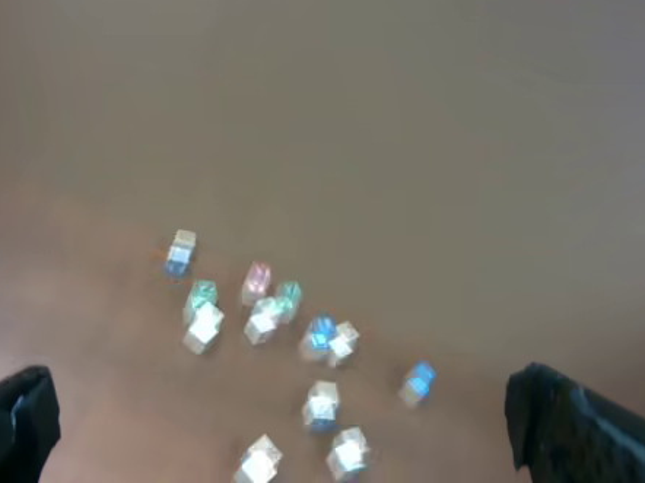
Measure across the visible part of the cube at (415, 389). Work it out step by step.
True span ≈ 6.8 cm
Opposite edges: (409, 405), (427, 364)
Apparent span = √((427 - 409)² + (405 - 364)²) = 45 px
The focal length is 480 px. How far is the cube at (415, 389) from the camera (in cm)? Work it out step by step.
Distance from the camera = focal length × true span / apparent span = 480 × 6.8 / 45 = 72.5 cm
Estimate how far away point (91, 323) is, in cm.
58.4
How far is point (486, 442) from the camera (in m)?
0.702
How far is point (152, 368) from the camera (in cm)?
57.3
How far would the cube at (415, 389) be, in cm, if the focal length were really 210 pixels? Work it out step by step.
Distance from the camera = focal length × true span / apparent span = 210 × 6.8 / 45 = 31.7 cm
